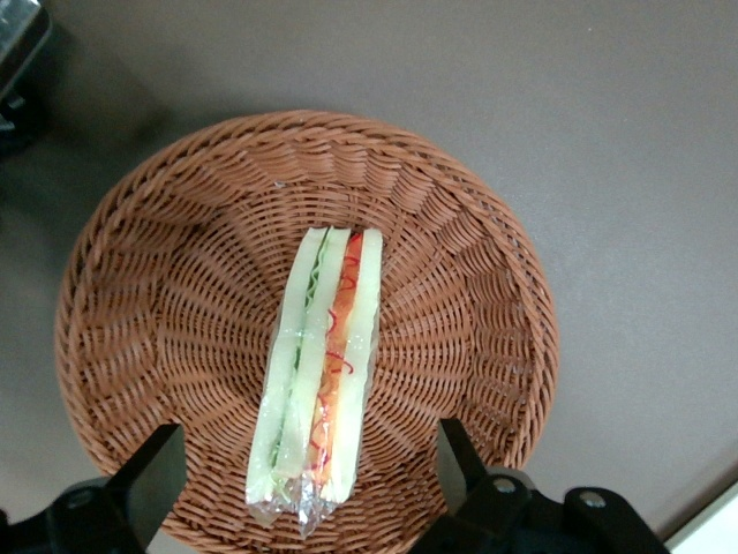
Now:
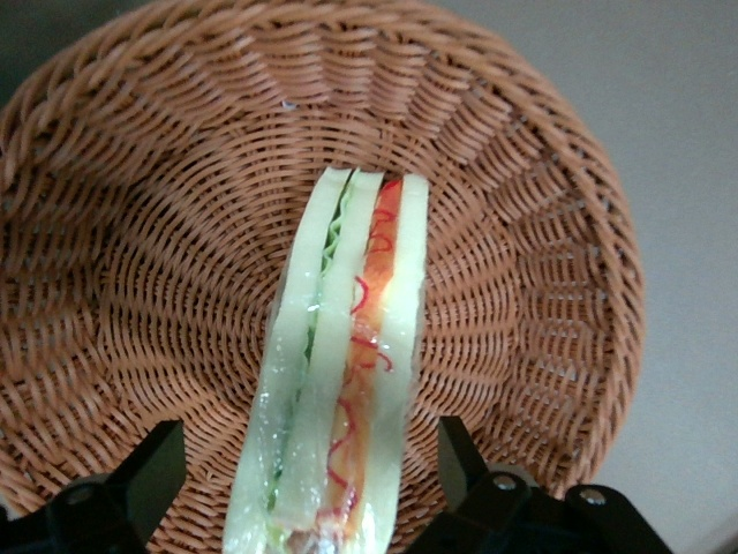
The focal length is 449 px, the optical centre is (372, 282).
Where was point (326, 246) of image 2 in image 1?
[309, 288]
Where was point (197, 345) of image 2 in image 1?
[228, 363]
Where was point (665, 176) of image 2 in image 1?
[583, 204]
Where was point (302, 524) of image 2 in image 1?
[293, 474]
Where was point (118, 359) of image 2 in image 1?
[172, 377]
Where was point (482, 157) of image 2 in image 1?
[425, 209]
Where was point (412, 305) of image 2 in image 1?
[368, 327]
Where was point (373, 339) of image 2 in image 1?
[340, 353]
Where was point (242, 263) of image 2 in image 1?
[255, 301]
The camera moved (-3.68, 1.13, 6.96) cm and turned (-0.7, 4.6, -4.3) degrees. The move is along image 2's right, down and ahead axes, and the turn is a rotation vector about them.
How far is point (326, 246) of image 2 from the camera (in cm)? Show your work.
In image 1: (309, 288)
Lens distortion: small
With the camera's turn undone = (309, 288) rotated by (0.7, -4.6, 4.3) degrees = (272, 276)
Shift in x = 272 - 326 = -54 px
Pixels from centre = 272 - 372 = -100 px
Depth = (focal length * move right - pixels from centre * move ahead) / shift = (449 * (-3.68) - (-100) * 6.96) / (-54) = (-1652.32 - (-696)) / (-54) = -956.32 / (-54) = 17.7 cm
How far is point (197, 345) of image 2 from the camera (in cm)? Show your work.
In image 1: (228, 363)
Lens distortion: small
With the camera's turn undone = (228, 363) rotated by (0.7, -4.6, 4.3) degrees = (182, 347)
Shift in x = 182 - 197 = -15 px
Pixels from centre = 182 - 372 = -190 px
Depth = (focal length * move right - pixels from centre * move ahead) / shift = (449 * (-3.68) - (-190) * 6.96) / (-15) = (-1652.32 - (-1322.4)) / (-15) = -329.92 / (-15) = 22.0 cm
